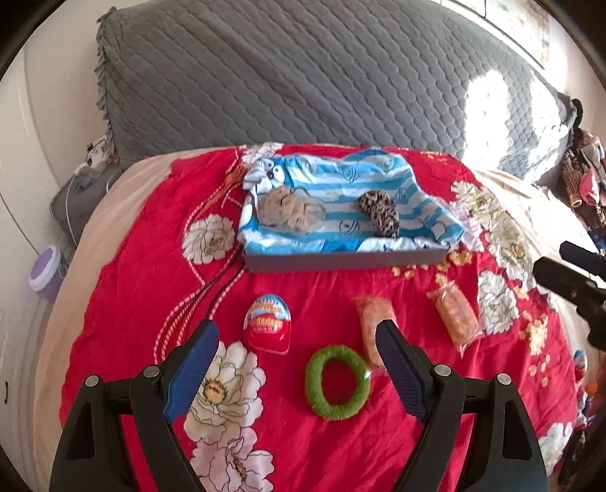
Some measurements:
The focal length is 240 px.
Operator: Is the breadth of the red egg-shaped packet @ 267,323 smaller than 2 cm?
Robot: no
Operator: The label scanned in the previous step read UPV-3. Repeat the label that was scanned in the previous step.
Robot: UPV-3
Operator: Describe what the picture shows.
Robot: A gripper reaches over a bed with a red floral cover, on which lie a cloth-lined tray holding two scrunchies, a fuzzy green ring, a red egg-shaped packet and two clear-wrapped packets.
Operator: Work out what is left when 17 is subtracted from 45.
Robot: 28
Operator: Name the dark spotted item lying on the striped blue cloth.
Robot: A leopard-print scrunchie
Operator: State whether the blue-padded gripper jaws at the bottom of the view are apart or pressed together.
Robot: Apart
